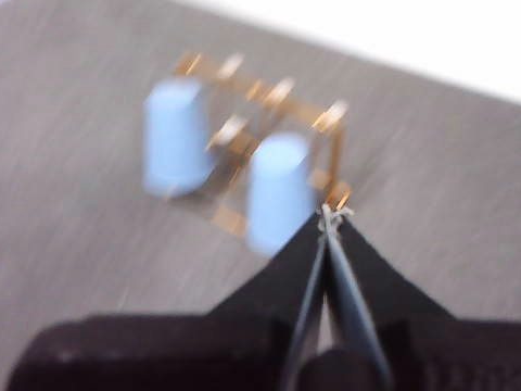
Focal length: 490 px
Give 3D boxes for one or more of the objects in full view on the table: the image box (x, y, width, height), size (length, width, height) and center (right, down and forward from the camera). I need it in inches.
1. blue cup: [143, 77, 72, 120], [4.0, 2.6, 6.9], [-4.2, -2.0, 23.9] in

